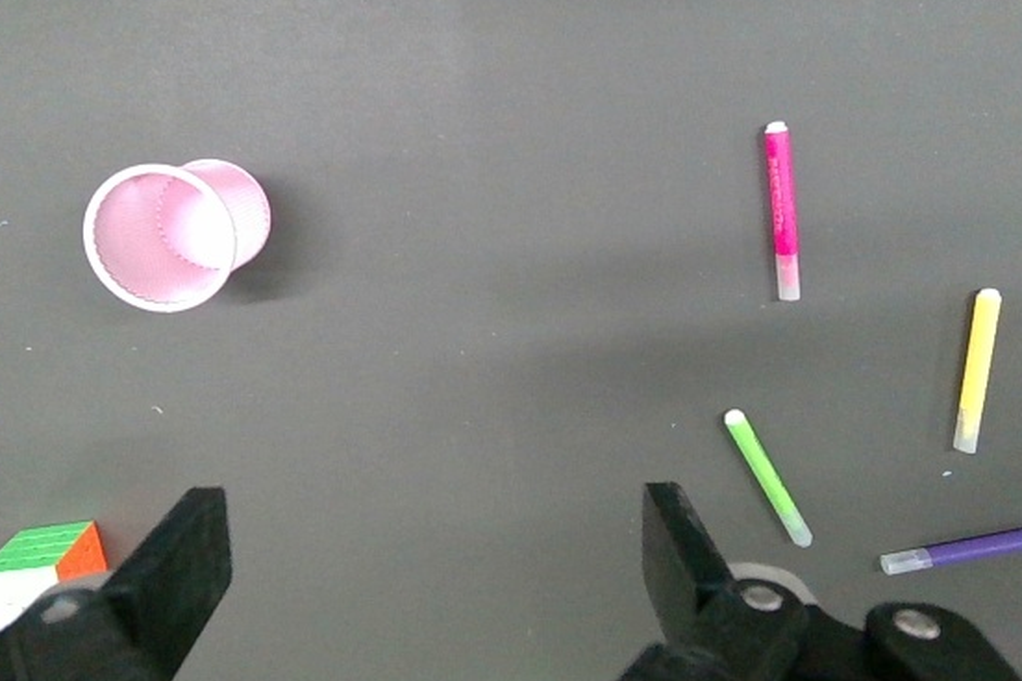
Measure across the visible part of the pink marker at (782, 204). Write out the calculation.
Real size ≈ 13.4 cm
Opposite edges: (776, 123), (790, 300)
Size in the image = √((790 - 776)² + (300 - 123)²) = 178 px
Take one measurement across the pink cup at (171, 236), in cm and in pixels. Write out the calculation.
Real size ≈ 11.9 cm
Opposite edges: (86, 244), (268, 228)
Size in the image = √((268 - 86)² + (244 - 228)²) = 183 px
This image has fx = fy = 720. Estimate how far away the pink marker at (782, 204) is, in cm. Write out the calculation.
Depth = focal length · real size / size in the image = 720 · 13.4 / 178 = 54.2 cm
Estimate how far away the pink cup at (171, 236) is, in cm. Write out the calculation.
Depth = focal length · real size / size in the image = 720 · 11.9 / 183 = 46.8 cm
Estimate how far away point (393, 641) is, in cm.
60.3
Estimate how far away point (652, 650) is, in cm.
8.6
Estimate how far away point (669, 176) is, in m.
0.525
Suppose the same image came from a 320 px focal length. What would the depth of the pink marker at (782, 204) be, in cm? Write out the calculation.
Depth = focal length · real size / size in the image = 320 · 13.4 / 178 = 24.1 cm
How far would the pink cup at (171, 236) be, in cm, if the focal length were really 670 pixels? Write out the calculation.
Depth = focal length · real size / size in the image = 670 · 11.9 / 183 = 43.6 cm
